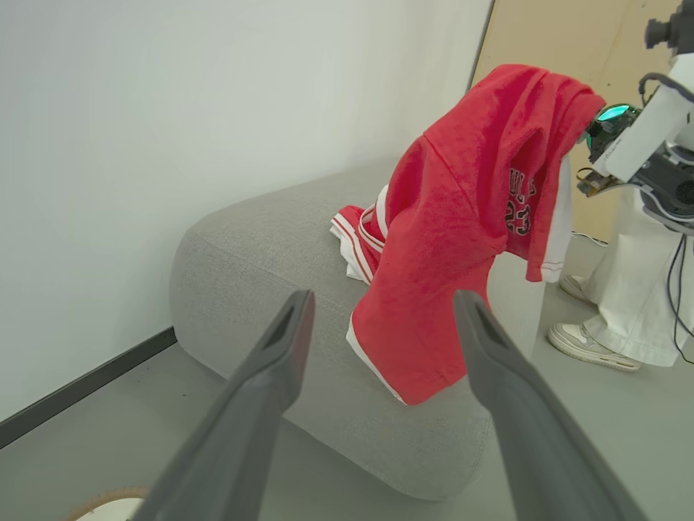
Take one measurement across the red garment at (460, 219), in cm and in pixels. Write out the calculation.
True span ~ 29.5 cm
Opposite edges: (355, 350), (574, 80)
Span in the image = sqrt((574 - 355)**2 + (350 - 80)**2) = 348 px
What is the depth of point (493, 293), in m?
0.48
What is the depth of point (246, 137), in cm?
68.2
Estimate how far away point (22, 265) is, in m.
0.43
